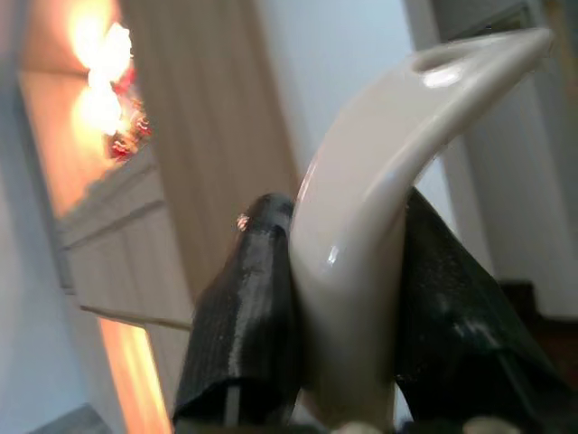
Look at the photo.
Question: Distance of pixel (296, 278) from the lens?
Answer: The camera is 6.3 cm from pixel (296, 278).

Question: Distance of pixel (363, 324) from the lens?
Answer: The camera is 6.0 cm from pixel (363, 324).

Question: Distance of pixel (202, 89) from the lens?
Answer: The camera is 87.5 cm from pixel (202, 89).

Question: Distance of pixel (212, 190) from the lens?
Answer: The camera is 88.0 cm from pixel (212, 190).

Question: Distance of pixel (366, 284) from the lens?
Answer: The camera is 5.8 cm from pixel (366, 284).

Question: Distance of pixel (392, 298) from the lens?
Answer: The camera is 6.1 cm from pixel (392, 298).

